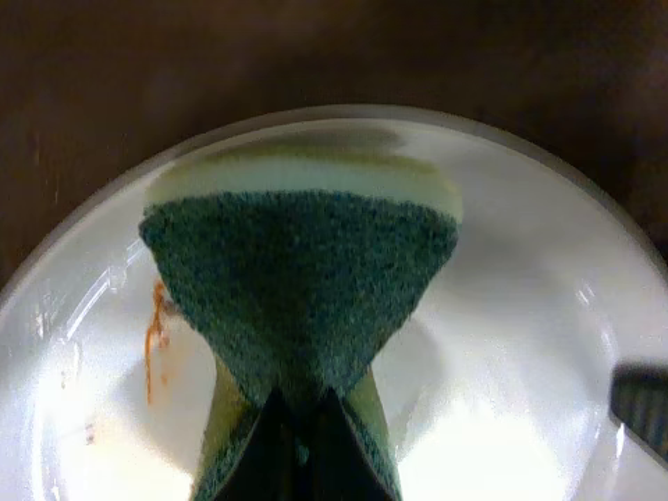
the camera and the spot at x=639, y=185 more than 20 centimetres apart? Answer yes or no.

No

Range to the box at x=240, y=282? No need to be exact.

No box visible

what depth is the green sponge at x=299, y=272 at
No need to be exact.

8 centimetres

